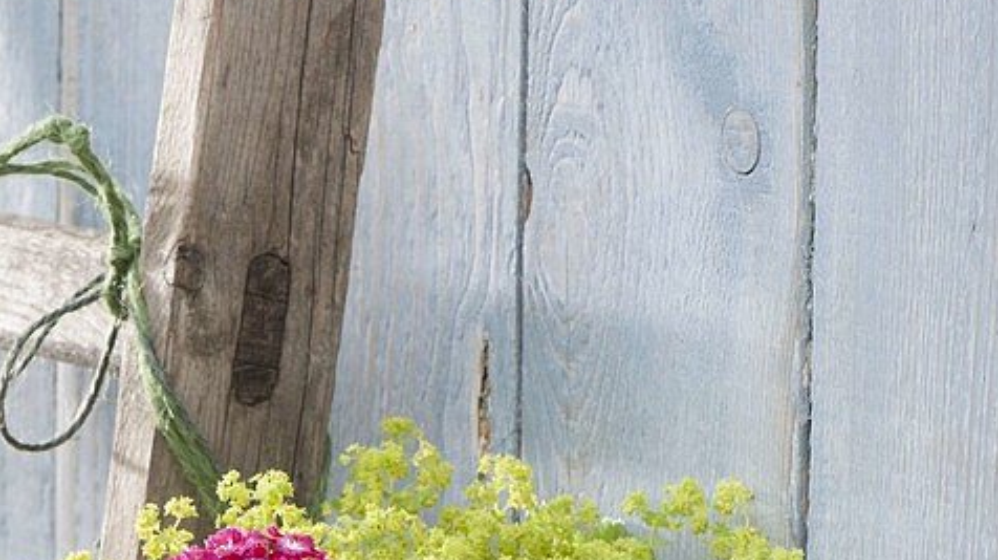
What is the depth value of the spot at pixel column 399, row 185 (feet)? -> 4.4ft.
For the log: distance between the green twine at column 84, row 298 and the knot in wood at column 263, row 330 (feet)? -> 0.2ft.
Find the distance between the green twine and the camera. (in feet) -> 4.2ft.
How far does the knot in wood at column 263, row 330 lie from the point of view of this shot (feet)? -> 4.1ft.
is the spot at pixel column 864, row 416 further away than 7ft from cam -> No.
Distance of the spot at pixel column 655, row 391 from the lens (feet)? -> 4.1ft.
